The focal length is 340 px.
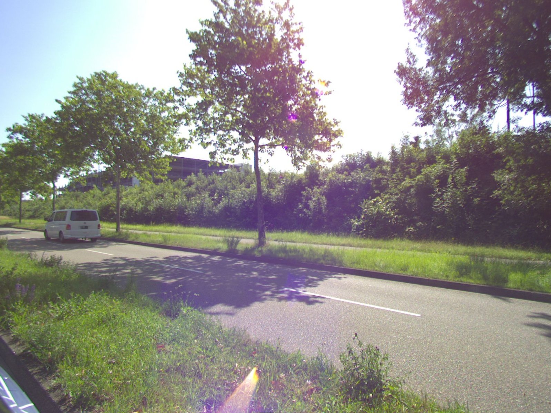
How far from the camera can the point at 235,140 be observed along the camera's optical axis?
58.9 ft

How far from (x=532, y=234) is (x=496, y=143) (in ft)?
25.8

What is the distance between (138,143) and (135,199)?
27148mm

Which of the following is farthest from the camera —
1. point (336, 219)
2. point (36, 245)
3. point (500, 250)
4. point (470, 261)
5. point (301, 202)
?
point (301, 202)

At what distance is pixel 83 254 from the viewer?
1381cm

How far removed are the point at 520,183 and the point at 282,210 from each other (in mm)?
17185

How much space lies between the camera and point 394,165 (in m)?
28.8

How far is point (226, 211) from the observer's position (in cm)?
3275

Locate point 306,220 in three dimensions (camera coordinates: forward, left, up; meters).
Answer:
(26.64, -2.41, -1.05)

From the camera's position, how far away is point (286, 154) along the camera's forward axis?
675 inches

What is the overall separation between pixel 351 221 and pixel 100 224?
16334mm

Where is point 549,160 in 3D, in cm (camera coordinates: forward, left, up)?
(1500, -1183, 192)

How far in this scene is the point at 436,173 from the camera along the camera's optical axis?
75.8ft

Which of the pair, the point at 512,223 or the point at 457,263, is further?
the point at 512,223

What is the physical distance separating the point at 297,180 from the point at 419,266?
22.0 metres

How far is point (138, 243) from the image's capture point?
18.3 m

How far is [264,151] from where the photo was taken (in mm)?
18093

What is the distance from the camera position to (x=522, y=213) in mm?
18479

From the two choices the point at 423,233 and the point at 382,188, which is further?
the point at 382,188

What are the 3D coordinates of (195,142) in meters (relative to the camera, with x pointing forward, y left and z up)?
(17.40, 4.09, 3.16)

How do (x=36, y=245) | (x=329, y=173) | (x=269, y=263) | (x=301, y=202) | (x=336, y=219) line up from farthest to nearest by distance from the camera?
1. (x=329, y=173)
2. (x=301, y=202)
3. (x=336, y=219)
4. (x=36, y=245)
5. (x=269, y=263)

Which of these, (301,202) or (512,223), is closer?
(512,223)

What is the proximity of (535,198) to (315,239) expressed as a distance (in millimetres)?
11488
